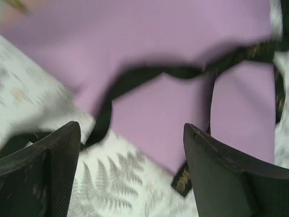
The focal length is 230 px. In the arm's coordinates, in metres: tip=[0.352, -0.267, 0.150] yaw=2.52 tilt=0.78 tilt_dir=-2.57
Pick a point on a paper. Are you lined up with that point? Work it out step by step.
Paper: pixel (179, 8)
Spot straight below the gripper: (99, 102)
Gap right in the image ≈ 0.095 m
Gap up in the image ≈ 0.101 m
Image right, in the arm's axes = (cos(yaw), sin(yaw)) = (cos(2.52), sin(2.52)) = (-0.813, 0.582)
Image up, in the arm's axes = (-sin(yaw), cos(yaw)) = (-0.582, -0.813)
Move = gap right × image right + gap up × image up = 0.095 × (-0.813, 0.582) + 0.101 × (-0.582, -0.813) = (-0.136, -0.027) m
New position = tip + move = (0.352, -0.267) + (-0.136, -0.027) = (0.216, -0.294) m
Distance to move = √((-0.136)² + (-0.027)²) = 0.139 m
Lined up (within 0.02 m)? 0.139 ≥ 0.02, so no
